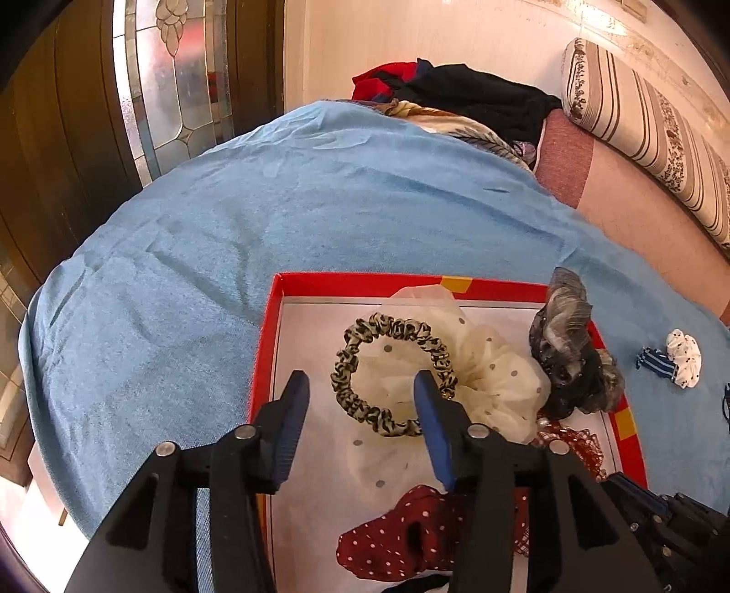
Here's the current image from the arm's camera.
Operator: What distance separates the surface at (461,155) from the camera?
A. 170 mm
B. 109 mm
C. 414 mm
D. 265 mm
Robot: C
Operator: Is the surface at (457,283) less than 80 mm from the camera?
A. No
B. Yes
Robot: A
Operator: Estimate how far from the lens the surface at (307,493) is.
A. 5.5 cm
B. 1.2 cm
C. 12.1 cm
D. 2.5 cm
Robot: C
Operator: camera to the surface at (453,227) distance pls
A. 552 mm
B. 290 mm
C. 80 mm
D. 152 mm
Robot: B
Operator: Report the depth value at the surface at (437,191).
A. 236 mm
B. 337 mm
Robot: B
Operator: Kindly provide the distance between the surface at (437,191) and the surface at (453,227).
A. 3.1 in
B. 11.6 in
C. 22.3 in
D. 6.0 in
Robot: A
